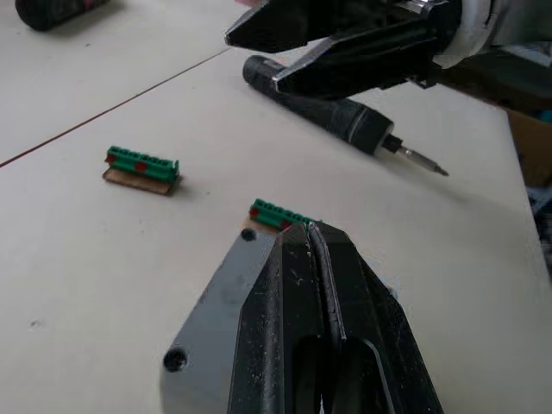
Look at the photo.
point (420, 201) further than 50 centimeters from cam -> no
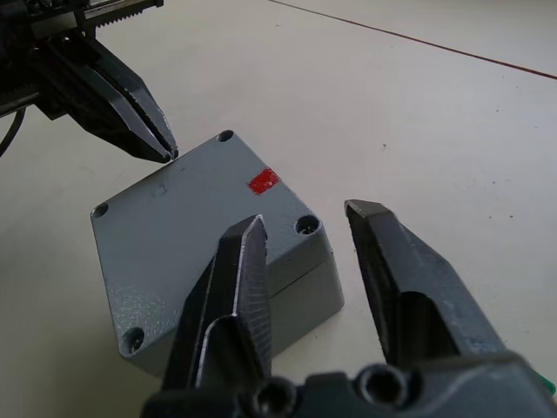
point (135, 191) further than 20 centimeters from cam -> no
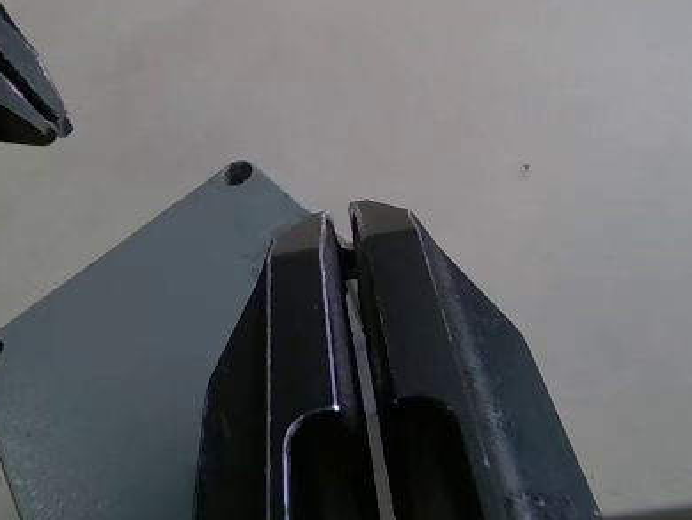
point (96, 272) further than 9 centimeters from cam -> yes
